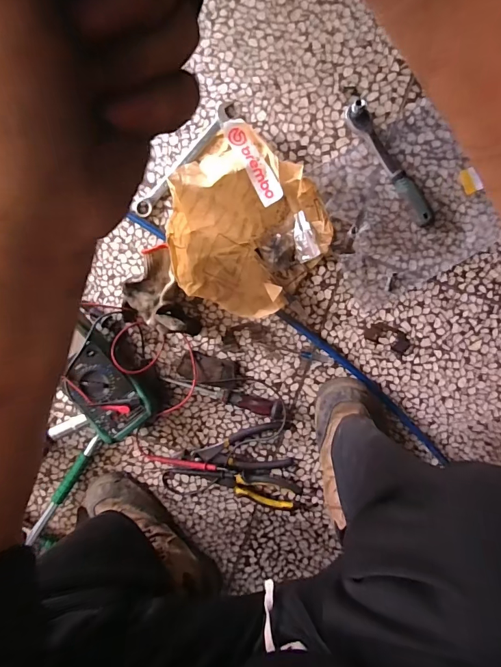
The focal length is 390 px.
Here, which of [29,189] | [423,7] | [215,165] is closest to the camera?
[29,189]

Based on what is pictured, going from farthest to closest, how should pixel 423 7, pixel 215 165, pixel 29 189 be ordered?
1. pixel 215 165
2. pixel 423 7
3. pixel 29 189

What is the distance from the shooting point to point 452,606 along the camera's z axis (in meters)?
0.190

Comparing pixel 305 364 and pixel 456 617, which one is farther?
pixel 305 364

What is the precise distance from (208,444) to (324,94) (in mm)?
569

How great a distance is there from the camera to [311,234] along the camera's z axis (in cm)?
57.8

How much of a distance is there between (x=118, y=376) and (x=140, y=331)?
8.4 centimetres

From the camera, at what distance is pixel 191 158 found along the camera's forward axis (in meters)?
0.590

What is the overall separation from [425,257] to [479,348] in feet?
0.553

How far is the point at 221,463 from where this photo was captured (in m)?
0.648

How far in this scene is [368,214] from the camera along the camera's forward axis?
595 millimetres

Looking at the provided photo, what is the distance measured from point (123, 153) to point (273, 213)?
47.5cm

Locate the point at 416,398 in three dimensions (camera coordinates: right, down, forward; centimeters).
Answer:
(26.7, 10.5, 63.5)

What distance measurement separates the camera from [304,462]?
65.6 centimetres

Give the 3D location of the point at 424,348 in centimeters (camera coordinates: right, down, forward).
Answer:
(27.4, 2.4, 62.3)

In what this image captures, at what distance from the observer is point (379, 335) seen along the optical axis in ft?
2.042

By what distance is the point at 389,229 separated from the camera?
599mm

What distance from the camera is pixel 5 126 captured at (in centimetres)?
10.1

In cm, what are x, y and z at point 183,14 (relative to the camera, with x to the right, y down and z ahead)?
(-2.3, -11.2, 13.8)

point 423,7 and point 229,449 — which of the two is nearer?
point 423,7

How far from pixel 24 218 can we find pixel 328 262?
20.99 inches

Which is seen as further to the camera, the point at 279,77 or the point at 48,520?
the point at 48,520

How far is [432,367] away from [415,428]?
104 mm
